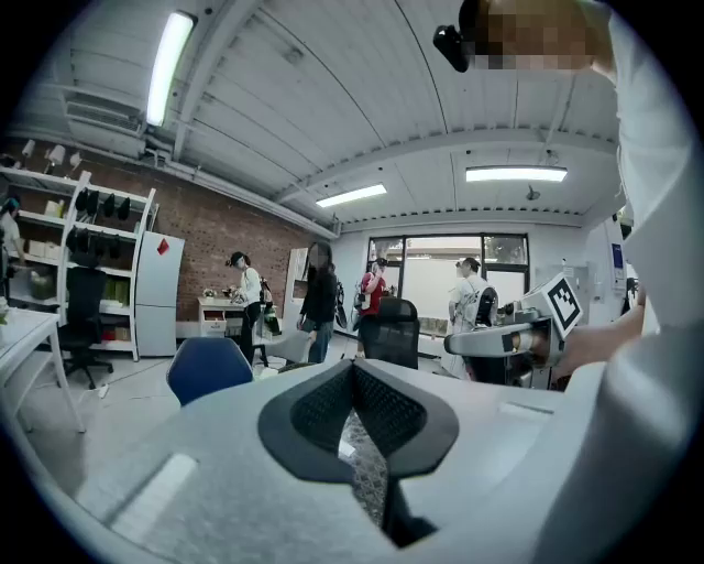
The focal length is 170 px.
From this vantage point, how far off is the spot at (342, 227)? (Unit: m) Reply in plain English. Answer: In camera coordinates, the spot at (342, 227) has a depth of 4.49 metres.
Is the spot at (415, 219) at a shallower depth than the spot at (224, 192)? Yes or no? Answer: No
In this photo, does the spot at (462, 154) lie less than 0.8 metres from the point the shot was taken from? Yes or no? Answer: No
For this photo, is the spot at (288, 230) or the spot at (290, 192) closer to the camera? Reply in plain English. Answer: Of the spot at (288, 230) and the spot at (290, 192), nearest the camera position is the spot at (290, 192).
From this vantage point, how far off is the spot at (441, 354)? (Unit: m) Reply in plain English. Answer: Judging by eye, the spot at (441, 354) is 2.80 metres from the camera.
distance the spot at (462, 154) and the spot at (342, 227)
(Unit: m) Reply in plain English. Answer: The distance separating the spot at (462, 154) and the spot at (342, 227) is roughly 3.37 metres.
